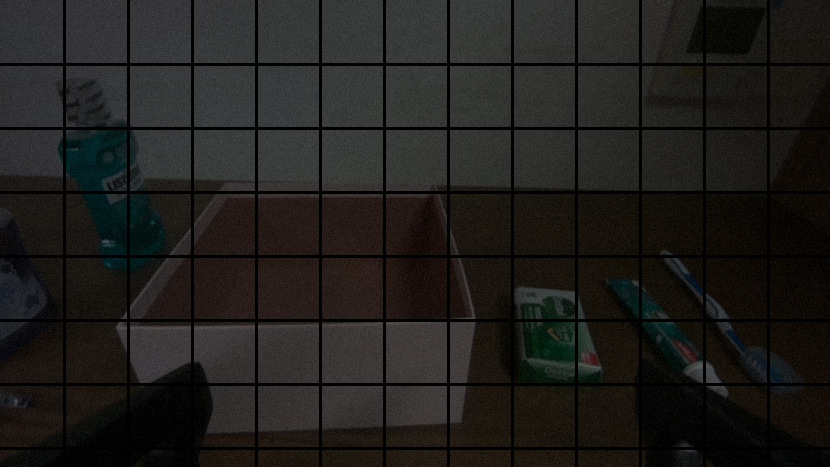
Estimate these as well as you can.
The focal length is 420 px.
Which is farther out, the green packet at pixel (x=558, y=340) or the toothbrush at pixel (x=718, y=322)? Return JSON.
{"estimate": "toothbrush"}
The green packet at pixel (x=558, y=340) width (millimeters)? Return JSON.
{"estimate_mm": 56}
